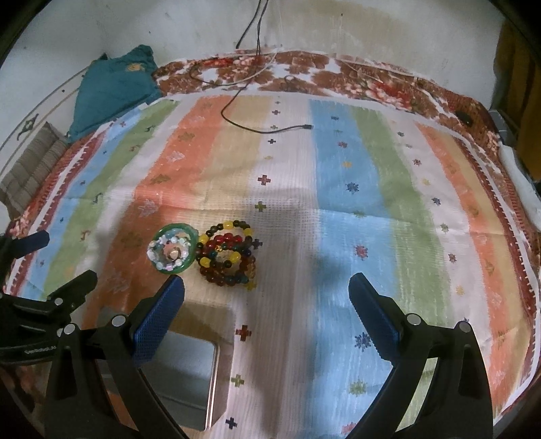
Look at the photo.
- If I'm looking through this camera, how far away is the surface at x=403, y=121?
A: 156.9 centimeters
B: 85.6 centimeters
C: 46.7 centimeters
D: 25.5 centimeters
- C
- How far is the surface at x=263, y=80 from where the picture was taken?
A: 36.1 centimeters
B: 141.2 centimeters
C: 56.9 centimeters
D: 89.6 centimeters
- C
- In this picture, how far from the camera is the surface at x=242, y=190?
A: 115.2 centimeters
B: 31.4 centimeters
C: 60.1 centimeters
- B
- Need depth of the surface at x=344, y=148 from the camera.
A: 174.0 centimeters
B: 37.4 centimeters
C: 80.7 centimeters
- B
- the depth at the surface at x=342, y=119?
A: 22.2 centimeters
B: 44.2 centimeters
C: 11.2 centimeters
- B
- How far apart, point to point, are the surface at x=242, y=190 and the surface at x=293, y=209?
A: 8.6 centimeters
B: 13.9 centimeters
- A
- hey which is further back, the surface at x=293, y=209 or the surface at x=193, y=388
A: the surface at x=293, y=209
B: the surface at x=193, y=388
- A
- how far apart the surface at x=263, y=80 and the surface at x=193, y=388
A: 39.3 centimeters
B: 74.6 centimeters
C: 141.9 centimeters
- B
